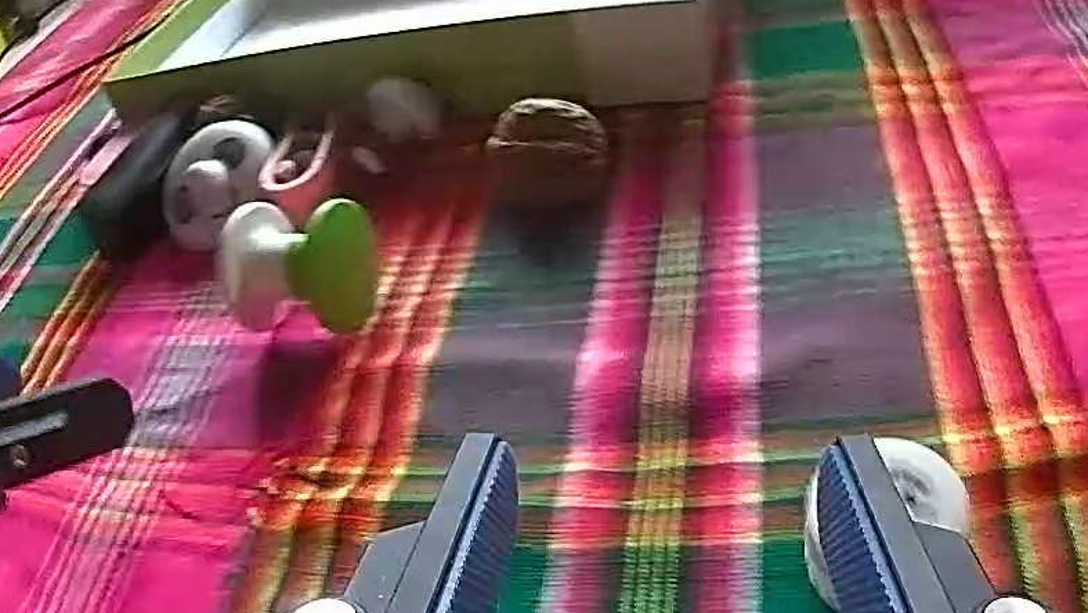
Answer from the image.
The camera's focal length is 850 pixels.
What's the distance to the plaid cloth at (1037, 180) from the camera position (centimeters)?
21 cm
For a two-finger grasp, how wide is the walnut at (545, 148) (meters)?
0.03 m
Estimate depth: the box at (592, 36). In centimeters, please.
25 cm
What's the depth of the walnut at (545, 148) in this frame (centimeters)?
22 cm
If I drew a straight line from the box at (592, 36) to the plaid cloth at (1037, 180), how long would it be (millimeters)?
135 mm
